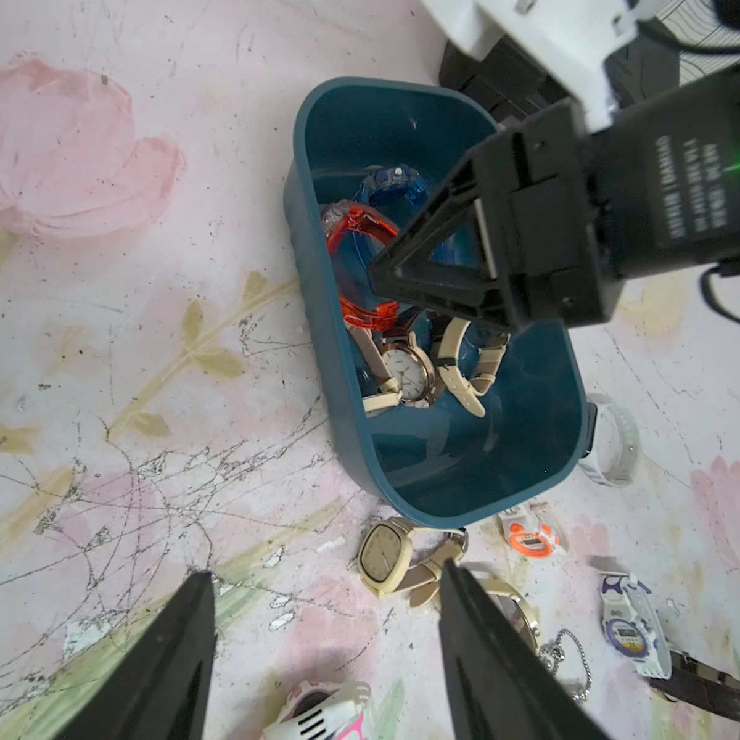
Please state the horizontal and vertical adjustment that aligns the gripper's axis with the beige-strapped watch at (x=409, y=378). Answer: 5.1 cm right and 4.0 cm down
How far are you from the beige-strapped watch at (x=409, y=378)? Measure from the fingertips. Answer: roughly 17.9 cm
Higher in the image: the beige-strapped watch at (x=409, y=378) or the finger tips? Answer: the beige-strapped watch at (x=409, y=378)
